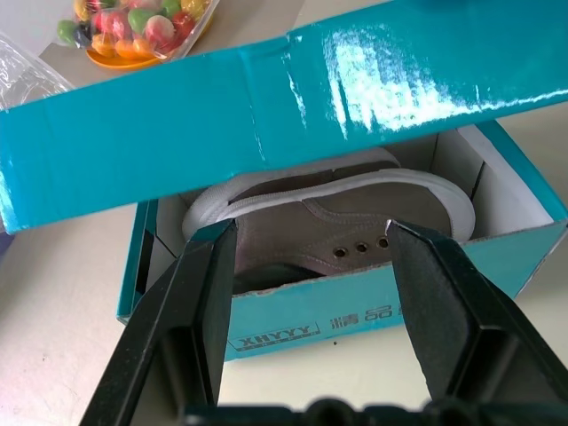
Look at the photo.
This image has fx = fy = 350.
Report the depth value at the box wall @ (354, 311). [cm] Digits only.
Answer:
19.0
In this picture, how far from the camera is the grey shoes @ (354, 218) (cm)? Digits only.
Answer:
19.5
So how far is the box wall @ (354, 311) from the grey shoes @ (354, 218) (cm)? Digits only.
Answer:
5.1
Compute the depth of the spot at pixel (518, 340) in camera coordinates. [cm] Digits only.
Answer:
6.0
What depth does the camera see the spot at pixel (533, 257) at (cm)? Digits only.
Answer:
15.9
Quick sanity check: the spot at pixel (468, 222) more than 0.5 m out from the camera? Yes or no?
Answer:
No
